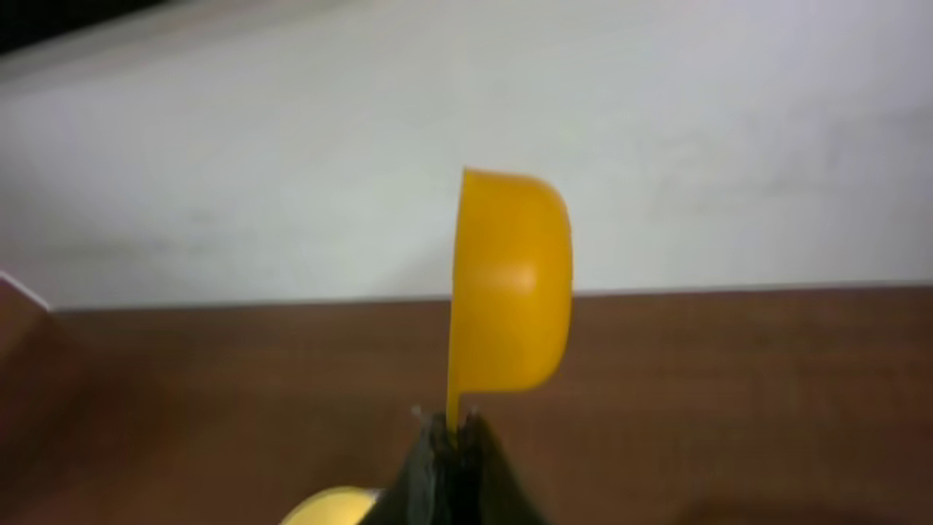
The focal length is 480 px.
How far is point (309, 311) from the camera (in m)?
0.685
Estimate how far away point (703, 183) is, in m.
0.438
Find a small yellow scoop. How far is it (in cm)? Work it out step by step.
Position in the image: (513, 267)
Edge pixels: (506, 390), (518, 177)
Apparent size = √((518 - 506)² + (390 - 177)²) = 213 px
Actual size ≈ 4.9 cm
Depth = focal length × actual size / apparent size = 480 × 4.9 / 213 = 11.0 cm
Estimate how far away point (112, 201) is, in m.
0.636
